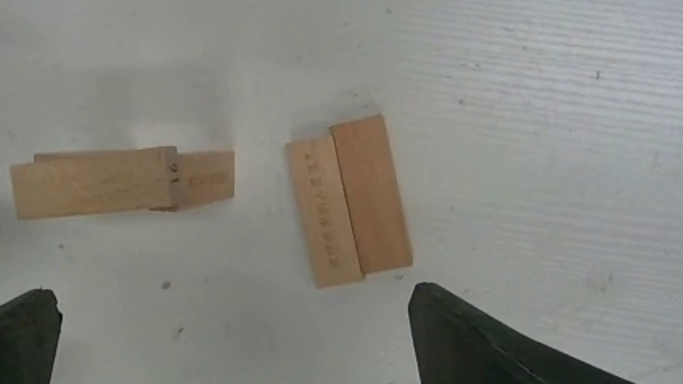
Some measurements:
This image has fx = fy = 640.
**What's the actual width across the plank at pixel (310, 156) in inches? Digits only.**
0.9

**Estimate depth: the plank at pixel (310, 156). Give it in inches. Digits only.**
12.3

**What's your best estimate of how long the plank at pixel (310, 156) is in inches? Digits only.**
2.8

